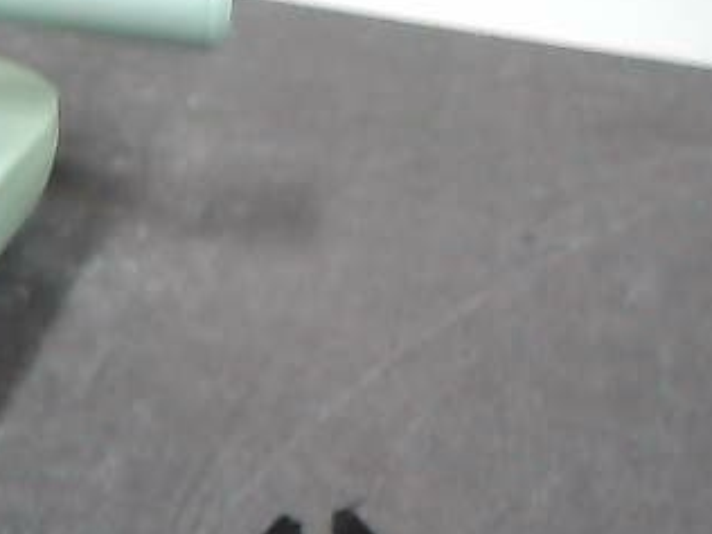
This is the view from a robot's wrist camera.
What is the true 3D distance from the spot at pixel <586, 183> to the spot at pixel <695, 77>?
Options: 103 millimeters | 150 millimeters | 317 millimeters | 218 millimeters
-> 218 millimeters
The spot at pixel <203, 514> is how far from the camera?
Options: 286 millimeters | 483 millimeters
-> 286 millimeters
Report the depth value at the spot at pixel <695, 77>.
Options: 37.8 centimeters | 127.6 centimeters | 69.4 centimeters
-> 69.4 centimeters
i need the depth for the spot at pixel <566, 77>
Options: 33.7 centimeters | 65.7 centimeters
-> 65.7 centimeters
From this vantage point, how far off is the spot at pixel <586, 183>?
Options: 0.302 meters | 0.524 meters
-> 0.524 meters
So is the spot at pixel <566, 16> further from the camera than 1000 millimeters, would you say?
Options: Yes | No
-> No
